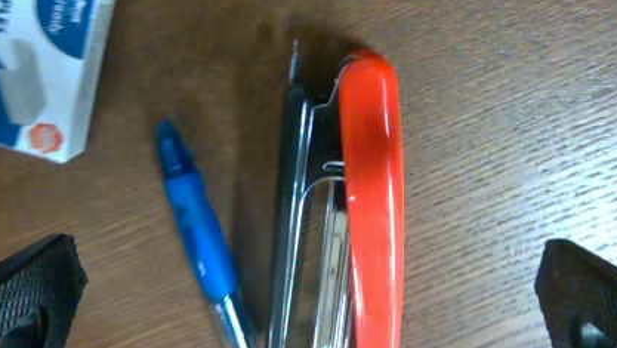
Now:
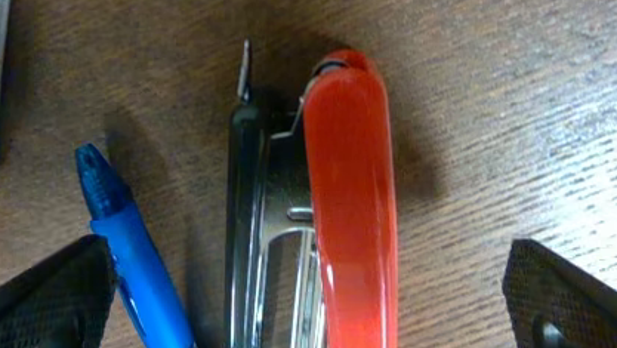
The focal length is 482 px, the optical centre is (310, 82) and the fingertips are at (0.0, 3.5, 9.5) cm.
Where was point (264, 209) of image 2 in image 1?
[306, 165]
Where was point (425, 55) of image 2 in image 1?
[420, 54]
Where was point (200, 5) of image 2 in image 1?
[255, 16]
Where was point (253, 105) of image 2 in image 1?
[301, 85]
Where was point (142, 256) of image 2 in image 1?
[202, 212]
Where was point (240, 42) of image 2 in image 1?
[286, 43]
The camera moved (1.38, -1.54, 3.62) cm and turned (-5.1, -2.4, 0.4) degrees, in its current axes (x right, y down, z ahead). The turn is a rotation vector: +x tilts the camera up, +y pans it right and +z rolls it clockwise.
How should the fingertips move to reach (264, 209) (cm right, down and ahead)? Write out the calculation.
Match in image 1: (306, 165)
Lens distortion: small
With the camera's turn undone = (306, 165) rotated by (5.1, 2.4, -0.4) degrees = (327, 121)
Parallax in y = 121 − 209 = -88 px
Pixels from centre = 121 − 82 = 39 px
Depth = (focal length × move down − pixels from centre × move ahead) ÷ parallax = (482 × (-1.54) − 39 × 3.62) ÷ (-88) = (-742.28 − 141.18) ÷ (-88) = -883.46 ÷ (-88) = 10.0 cm
Right of the camera = (x − centre x) × depth ÷ focal length = (264 − 310) × 10.0 ÷ 482 = -1.0 cm
Down from the camera = (y − centre y) × depth ÷ focal length = (209 − 82) × 10.0 ÷ 482 = 2.6 cm
From the fingertips = (right, down, depth) − fingertips = (-1.0, 2.6, 10.0) − (0.0, 3.5, 9.5) = (-1.0, -0.9, 0.5) cm
Is that point where the fingertips would close? maybe
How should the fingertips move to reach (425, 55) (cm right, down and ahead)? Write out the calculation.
Match in image 1: (420, 54)
Lens distortion: small
With the camera's turn undone = (420, 54) rotated by (5.1, 2.4, -0.4) degrees = (442, 9)
Parallax in y = 9 − 55 = -46 px
Pixels from centre = 9 − 82 = -73 px
Depth = (focal length × move down − pixels from centre × move ahead) ÷ parallax = (482 × (-1.54) − (-73) × 3.62) ÷ (-46) = (-742.28 − (-264.26)) ÷ (-46) = -478.02 ÷ (-46) = 10.4 cm
Right of the camera = (x − centre x) × depth ÷ focal length = (425 − 310) × 10.4 ÷ 482 = 2.5 cm
Down from the camera = (y − centre y) × depth ÷ focal length = (55 − 82) × 10.4 ÷ 482 = -0.6 cm
From the fingertips = (right, down, depth) − fingertips = (2.5, -0.6, 10.4) − (0.0, 3.5, 9.5) = (2.5, -4.1, 0.9) cm
Is that point where the fingertips would close? no
